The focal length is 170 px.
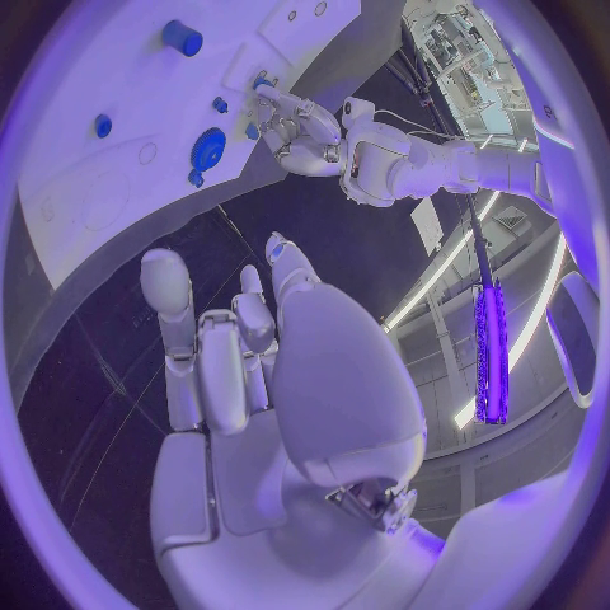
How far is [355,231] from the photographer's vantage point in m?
1.02

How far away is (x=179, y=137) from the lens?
14.4 centimetres

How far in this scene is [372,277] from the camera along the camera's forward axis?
3.695 ft

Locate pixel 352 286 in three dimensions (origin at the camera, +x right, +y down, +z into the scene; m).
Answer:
(0.365, -0.096, 1.146)

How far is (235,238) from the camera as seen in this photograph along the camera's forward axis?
948 mm

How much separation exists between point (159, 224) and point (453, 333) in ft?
11.02

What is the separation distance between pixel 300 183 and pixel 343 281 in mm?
573

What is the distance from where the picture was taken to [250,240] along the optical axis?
40.04 inches

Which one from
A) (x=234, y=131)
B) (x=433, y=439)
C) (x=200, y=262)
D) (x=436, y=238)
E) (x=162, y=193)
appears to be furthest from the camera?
(x=433, y=439)

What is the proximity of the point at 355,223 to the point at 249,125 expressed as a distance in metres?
0.89

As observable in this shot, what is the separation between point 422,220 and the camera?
0.97 m

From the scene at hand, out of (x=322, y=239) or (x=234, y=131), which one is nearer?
(x=234, y=131)

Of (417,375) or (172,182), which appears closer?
(172,182)

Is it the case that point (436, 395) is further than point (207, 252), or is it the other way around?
point (436, 395)

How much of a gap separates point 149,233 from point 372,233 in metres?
1.12

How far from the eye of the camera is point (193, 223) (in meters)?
0.75

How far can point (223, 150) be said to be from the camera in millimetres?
216

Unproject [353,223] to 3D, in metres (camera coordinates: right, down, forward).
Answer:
(0.340, -0.406, 1.000)

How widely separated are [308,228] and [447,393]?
278.2 cm

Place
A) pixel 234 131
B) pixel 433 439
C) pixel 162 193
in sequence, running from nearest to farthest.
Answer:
pixel 162 193, pixel 234 131, pixel 433 439

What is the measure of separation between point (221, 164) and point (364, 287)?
3.517 feet

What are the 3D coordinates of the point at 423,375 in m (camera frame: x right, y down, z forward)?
(2.070, 0.956, 2.329)

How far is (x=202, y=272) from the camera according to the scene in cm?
78.6
